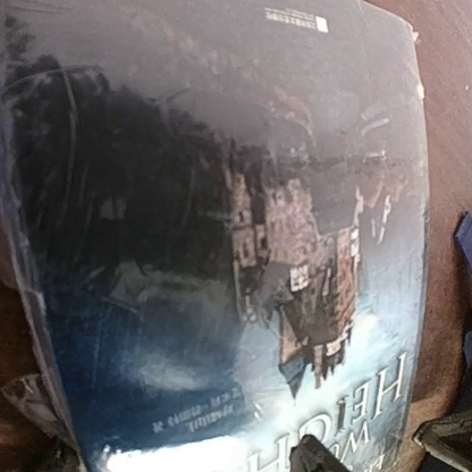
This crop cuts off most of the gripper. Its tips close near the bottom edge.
Calculate the gripper-frame translation, excluding approach, that aligns the gripper with the dark-covered book at (202, 182). A rough figure will do.

Shift it 0 cm to the right and 7 cm up.

